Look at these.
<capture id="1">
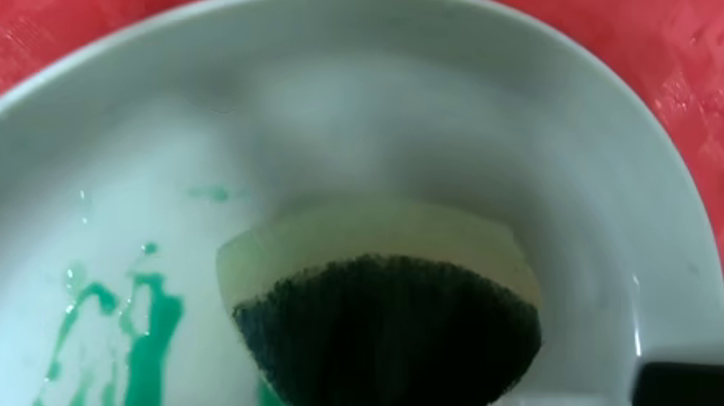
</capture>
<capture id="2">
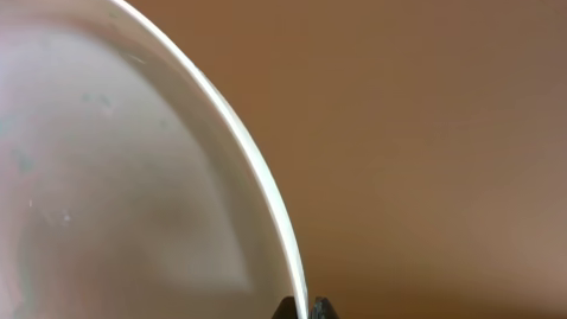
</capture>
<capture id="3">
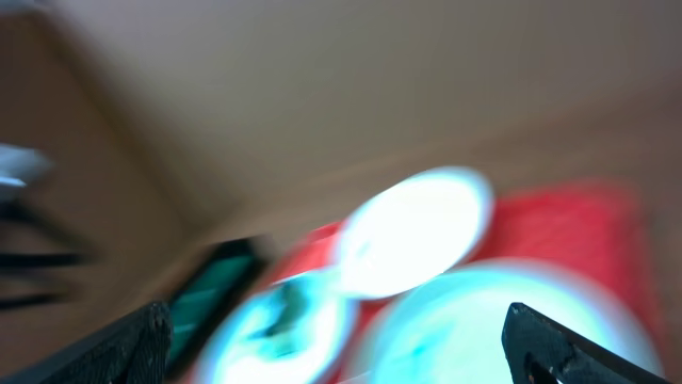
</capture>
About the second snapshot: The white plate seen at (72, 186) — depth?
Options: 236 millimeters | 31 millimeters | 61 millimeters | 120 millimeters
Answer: 120 millimeters
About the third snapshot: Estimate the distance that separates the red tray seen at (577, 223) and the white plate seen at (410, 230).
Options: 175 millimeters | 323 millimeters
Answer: 175 millimeters
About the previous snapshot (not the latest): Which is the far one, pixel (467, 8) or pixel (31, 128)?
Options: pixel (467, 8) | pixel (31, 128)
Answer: pixel (467, 8)
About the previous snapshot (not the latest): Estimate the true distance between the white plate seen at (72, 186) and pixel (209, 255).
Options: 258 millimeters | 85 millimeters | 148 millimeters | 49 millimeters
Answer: 49 millimeters
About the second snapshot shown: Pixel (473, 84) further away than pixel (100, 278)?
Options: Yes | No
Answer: Yes
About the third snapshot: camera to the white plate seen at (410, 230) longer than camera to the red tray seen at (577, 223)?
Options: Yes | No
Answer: Yes
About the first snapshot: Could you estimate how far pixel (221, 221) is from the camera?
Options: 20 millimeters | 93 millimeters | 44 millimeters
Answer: 93 millimeters
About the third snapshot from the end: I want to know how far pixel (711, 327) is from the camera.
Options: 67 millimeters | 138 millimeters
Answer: 138 millimeters
